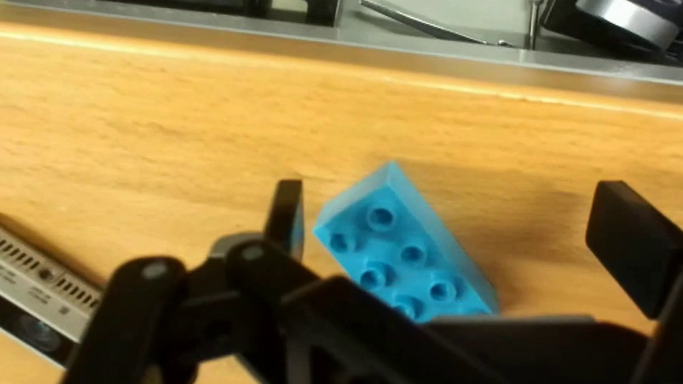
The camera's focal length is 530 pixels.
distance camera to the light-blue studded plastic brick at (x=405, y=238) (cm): 17
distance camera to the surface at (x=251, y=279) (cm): 11
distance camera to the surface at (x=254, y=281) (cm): 10
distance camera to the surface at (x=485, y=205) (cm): 18
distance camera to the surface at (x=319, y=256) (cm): 20
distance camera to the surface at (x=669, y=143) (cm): 16
